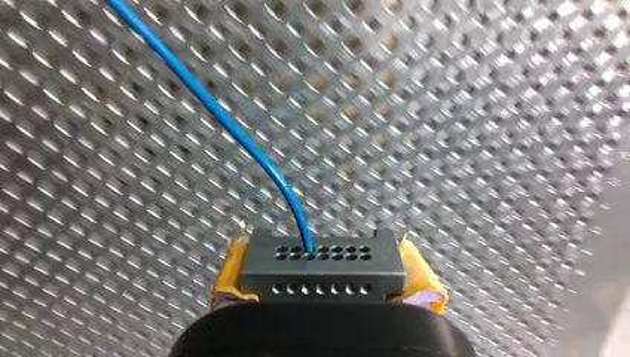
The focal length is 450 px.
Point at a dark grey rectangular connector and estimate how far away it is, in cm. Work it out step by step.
Location: (352, 269)
Edges: (244, 265), (401, 265)
Apparent size = 401 - 244 = 157 px
Physical size ~ 4.0 cm
Distance from the camera = focal length * physical size / apparent size = 450 * 4.0 / 157 = 11.5 cm
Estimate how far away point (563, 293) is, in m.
0.355
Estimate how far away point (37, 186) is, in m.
0.270
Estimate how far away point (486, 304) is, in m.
0.354
